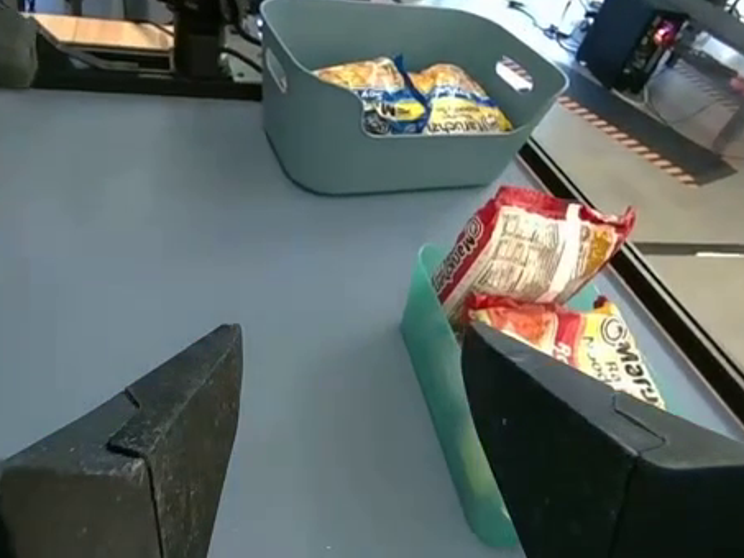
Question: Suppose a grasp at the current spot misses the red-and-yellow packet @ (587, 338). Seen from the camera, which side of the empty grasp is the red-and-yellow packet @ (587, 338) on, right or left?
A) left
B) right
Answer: B) right

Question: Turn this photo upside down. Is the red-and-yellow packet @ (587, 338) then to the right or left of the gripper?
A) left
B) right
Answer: A) left

